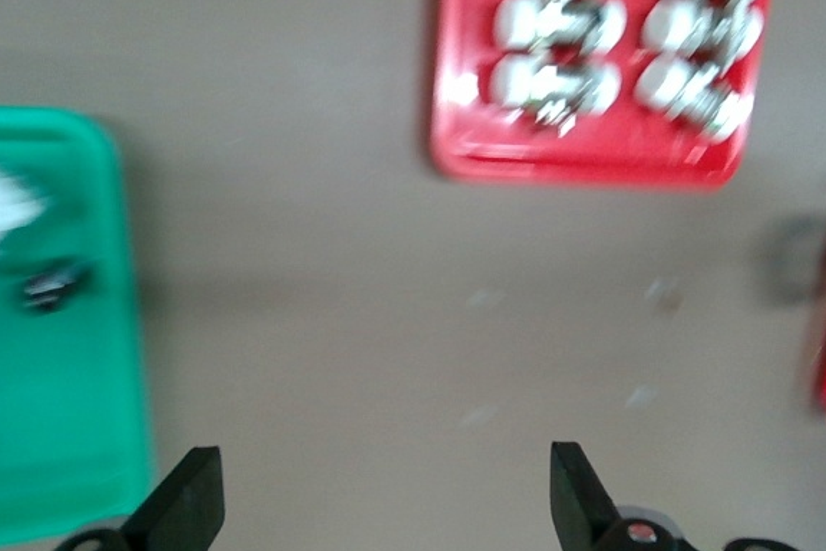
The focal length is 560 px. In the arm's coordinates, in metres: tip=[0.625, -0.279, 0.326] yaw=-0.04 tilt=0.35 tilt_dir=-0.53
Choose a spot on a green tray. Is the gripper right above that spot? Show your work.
Green tray: at (55, 421)
Spot straight below the gripper: (293, 226)
Gap right in the picture ≈ -0.202 m
Gap up in the picture ≈ -0.144 m
Picture right, in the arm's axes = (cos(yaw), sin(yaw)) = (cos(-0.04), sin(-0.04)) = (0.999, -0.040)
Picture up, in the arm's axes = (-sin(yaw), cos(yaw)) = (0.040, 0.999)
Move = gap right × picture right + gap up × picture up = -0.202 × (0.999, -0.040) + (-0.144) × (0.040, 0.999) = (-0.208, -0.136) m
Target = tip + move = (0.625, -0.279) + (-0.208, -0.136) = (0.417, -0.415) m
Distance to move = √((-0.208)² + (-0.136)²) = 0.249 m
Lined up (within 0.02 m)? 0.249 ≥ 0.02, so no
